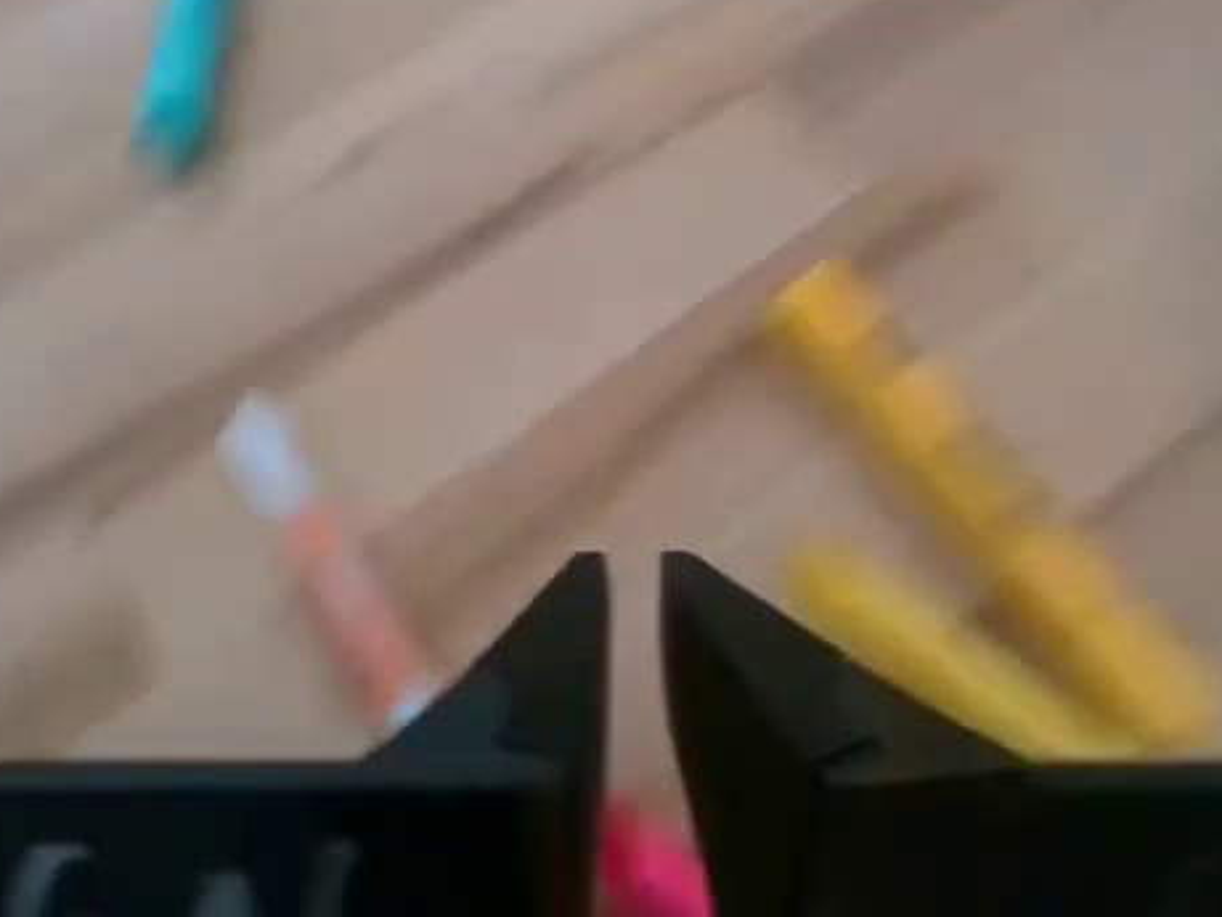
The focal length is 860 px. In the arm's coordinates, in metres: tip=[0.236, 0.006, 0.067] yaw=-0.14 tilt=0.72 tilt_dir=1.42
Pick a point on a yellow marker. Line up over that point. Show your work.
Yellow marker: pixel (1111, 647)
Spot straight below the gripper: (607, 673)
Error right in the image ≈ 0.099 m
Error up in the image ≈ 0.003 m
Image right, in the arm's axes = (cos(yaw), sin(yaw)) = (cos(-0.14), sin(-0.14)) = (0.990, -0.140)
Image up, in the arm's axes = (-sin(yaw), cos(yaw)) = (0.140, 0.990)
Move = error right * image right + error up * image up = 0.099 * (0.990, -0.140) + 0.003 * (0.140, 0.990) = (0.098, -0.011) m
Goal = tip + move = (0.236, 0.006) + (0.098, -0.011) = (0.334, -0.005) m
Length of the move = sqrt(0.098^2 + (-0.011)^2) = 0.099 m
Lined up to begin with (within 0.02 m)? 0.099 >= 0.02, so no
